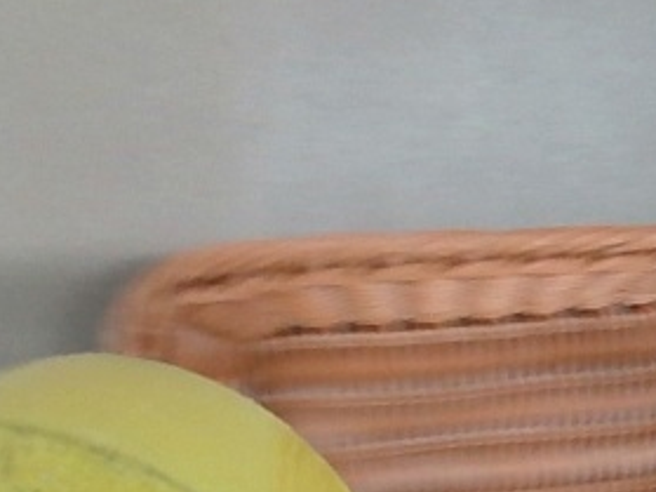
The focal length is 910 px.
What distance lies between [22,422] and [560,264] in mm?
210

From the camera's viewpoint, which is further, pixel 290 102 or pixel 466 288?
pixel 290 102

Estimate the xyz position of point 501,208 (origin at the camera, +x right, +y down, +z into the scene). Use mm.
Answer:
(65, -14, 336)

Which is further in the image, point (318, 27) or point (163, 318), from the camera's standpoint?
point (318, 27)

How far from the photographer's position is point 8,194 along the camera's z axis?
1.077ft

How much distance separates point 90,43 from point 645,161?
0.202 metres

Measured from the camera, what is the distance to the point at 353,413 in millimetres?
335

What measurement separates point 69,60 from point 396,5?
0.114 meters

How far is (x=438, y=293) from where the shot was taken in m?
0.309

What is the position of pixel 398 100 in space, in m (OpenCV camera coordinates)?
(0.026, -0.051, 0.332)

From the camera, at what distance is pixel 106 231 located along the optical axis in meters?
0.330

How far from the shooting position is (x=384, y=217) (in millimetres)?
334

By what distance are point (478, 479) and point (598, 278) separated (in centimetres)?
9.0

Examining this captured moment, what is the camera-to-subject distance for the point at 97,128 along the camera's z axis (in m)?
0.328

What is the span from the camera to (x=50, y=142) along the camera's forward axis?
32.8cm

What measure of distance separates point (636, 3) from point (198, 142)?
0.165 metres

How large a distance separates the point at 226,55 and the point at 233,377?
11.3 centimetres

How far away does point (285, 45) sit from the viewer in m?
0.329

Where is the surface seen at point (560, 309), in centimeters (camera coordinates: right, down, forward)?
(8.5, 2.3, 32.6)

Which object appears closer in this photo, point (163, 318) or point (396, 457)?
point (163, 318)

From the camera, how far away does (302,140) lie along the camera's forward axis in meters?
0.331
